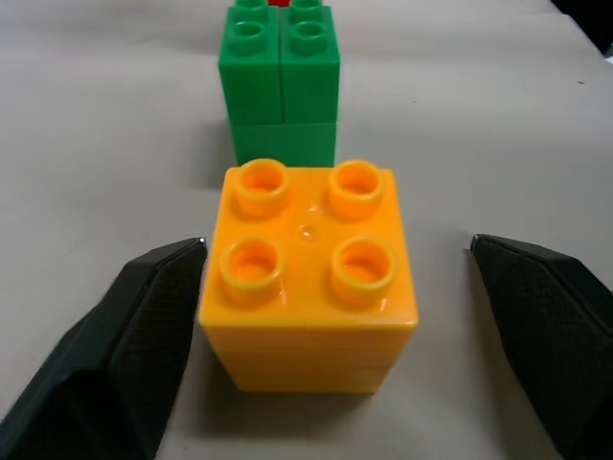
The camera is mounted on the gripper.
The estimated depth of the spot at (x=182, y=290) from the camera is eighty millimetres.
Along the camera's viewing axis, the yellow-orange cube @ (x=309, y=267) is sixty-five millimetres out.
From the viewpoint of this photo, the green cube @ (x=286, y=87) is ninety-seven millimetres away.
The depth of the spot at (x=420, y=96) is one hundred forty-three millimetres.
From the lens, the spot at (x=556, y=429) is about sixty-six millimetres away.
